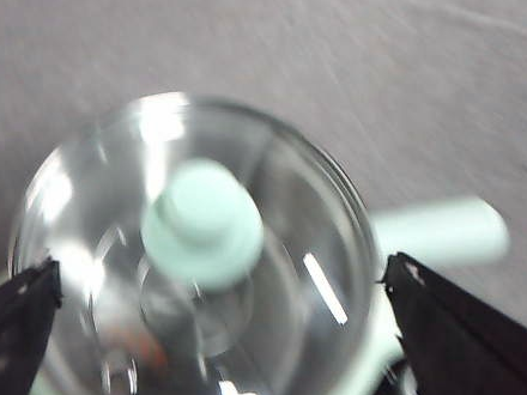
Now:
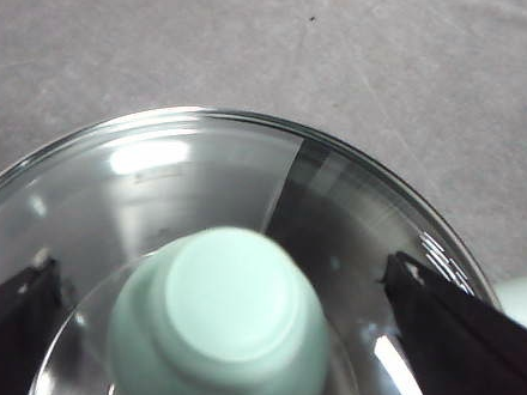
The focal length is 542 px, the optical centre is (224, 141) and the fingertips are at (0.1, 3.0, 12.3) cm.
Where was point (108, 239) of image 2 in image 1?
[137, 184]
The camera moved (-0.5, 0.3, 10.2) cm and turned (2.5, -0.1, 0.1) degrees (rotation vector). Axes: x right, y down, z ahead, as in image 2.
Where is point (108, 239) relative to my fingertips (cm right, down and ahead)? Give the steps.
Match in image 1: (137, 184)
Lens distortion: small
Without the rotation = (137, 184) rotated by (-2.5, 0.1, -0.1) degrees = (138, 208)
Disparity in y = 208 − 239 = -31 px
Pixels from centre = 208 − 141 = 67 px
Depth = (focal length × move down − pixels from centre × move ahead) / disparity = (542 × 0.3 − 67 × 10.2) / (-31) = (162.6 − 683.4) / (-31) = -520.8 / (-31) = 16.8 cm
Right of the camera = (x − centre x) × depth / focal length = (108 − 224) × 16.8 / 542 = -3.6 cm
Down from the camera = (y − centre y) × depth / focal length = (239 − 141) × 16.8 / 542 = 3.0 cm
From the fingertips = (right, down, depth) − fingertips = (-3.6, 3.0, 16.8) − (0.1, 3.0, 12.3) = (-3.7, 0.0, 4.5) cm
If I closed now, would that point be between the fingertips? no
